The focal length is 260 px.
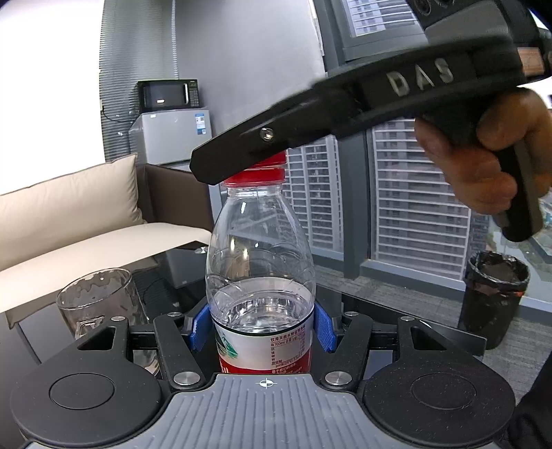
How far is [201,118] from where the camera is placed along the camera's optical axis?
156.9 cm

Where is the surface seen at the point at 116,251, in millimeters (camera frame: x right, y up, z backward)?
(-498, -40, -762)

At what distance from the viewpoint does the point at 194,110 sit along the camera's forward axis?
1525 millimetres

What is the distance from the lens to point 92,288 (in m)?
0.211

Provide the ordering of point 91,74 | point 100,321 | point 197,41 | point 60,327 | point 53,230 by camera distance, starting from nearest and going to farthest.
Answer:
1. point 100,321
2. point 60,327
3. point 53,230
4. point 91,74
5. point 197,41

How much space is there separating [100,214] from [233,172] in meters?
1.263

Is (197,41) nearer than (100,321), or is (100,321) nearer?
(100,321)

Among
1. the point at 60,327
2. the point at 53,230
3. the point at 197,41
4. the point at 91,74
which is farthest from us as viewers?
the point at 197,41

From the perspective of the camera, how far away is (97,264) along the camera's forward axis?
66.1 cm

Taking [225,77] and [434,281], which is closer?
[434,281]

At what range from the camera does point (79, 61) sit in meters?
1.004

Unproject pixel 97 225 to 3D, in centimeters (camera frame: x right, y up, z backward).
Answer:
(-82.3, 7.3, -107.8)

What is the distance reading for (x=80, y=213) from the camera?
1006 mm

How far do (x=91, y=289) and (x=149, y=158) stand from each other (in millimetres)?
1430

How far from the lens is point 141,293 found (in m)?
0.392

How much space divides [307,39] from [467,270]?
3.992 ft

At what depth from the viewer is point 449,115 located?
9.2 centimetres

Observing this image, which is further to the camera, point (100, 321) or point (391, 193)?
point (391, 193)

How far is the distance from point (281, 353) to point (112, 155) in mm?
2132

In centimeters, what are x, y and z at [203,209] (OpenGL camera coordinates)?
(-22.2, 11.4, -92.0)

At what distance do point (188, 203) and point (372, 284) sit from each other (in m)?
0.955

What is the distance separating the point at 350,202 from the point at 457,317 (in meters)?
0.739

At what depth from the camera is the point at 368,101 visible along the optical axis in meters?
0.066
